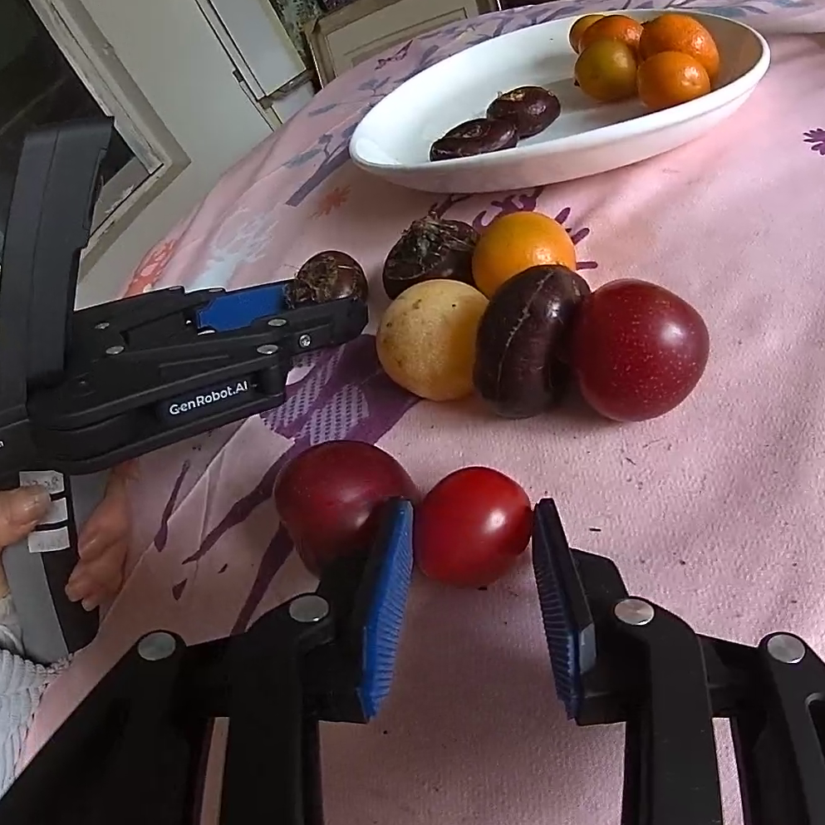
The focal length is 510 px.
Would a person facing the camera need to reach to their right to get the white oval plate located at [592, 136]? no
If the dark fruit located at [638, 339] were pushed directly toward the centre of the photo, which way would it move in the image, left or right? left
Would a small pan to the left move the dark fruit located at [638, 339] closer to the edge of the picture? yes
